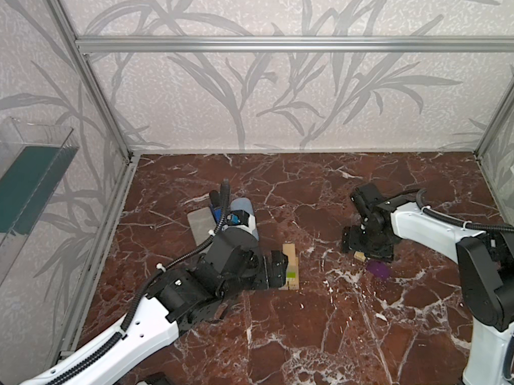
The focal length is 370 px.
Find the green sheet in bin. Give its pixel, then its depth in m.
(15, 202), 0.639 m
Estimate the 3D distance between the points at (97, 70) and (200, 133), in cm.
34.1
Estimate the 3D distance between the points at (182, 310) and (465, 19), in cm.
94.8
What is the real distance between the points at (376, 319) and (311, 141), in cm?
61.1
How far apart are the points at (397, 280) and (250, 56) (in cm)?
71.0
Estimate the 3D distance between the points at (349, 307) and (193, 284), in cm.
49.3
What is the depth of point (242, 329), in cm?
87.4
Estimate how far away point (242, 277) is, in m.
0.638
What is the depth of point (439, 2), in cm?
91.4
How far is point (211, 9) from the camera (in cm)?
92.2
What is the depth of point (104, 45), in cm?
96.1
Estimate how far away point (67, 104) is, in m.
0.974
